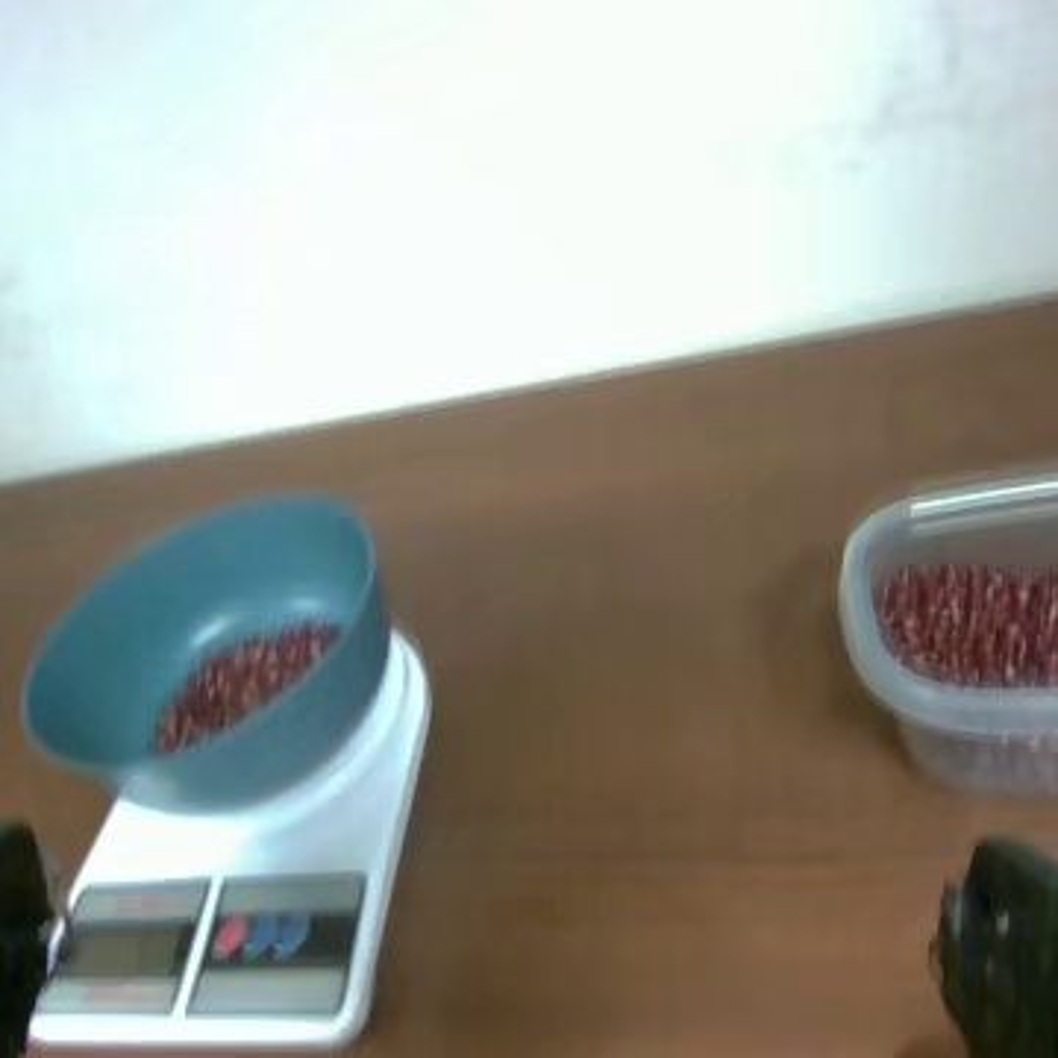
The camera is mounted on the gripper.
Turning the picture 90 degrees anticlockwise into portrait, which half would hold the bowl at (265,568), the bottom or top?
bottom
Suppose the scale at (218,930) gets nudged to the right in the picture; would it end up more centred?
yes
